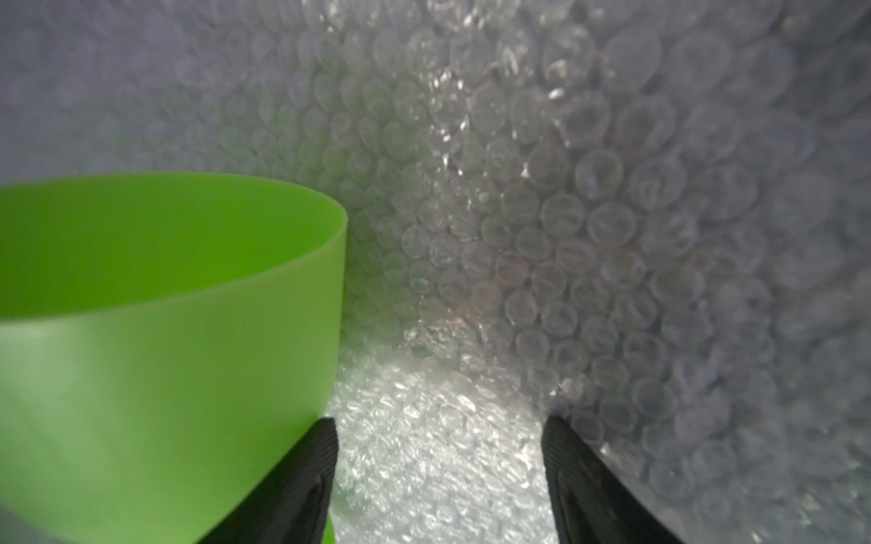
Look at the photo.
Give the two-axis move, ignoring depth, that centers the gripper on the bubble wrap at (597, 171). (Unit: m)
0.037 m to the right; 0.074 m up

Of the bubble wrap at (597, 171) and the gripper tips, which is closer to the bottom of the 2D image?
the gripper tips

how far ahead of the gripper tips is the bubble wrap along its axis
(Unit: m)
0.011 m

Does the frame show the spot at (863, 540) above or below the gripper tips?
below

